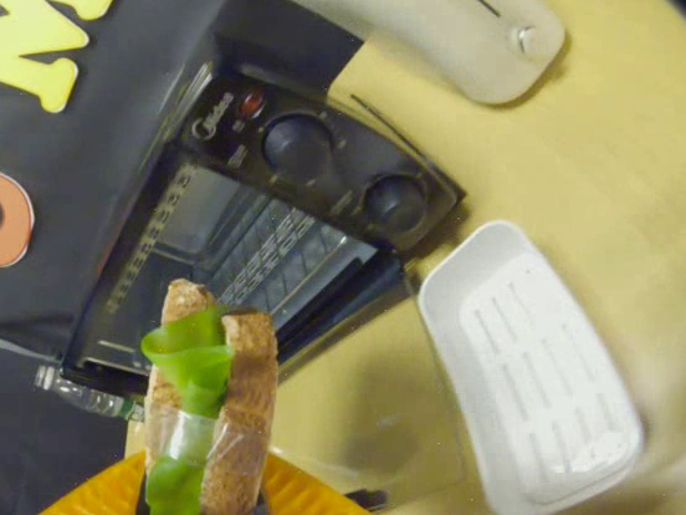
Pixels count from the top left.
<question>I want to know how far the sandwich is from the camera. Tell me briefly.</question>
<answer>I'd say 0.087m.</answer>
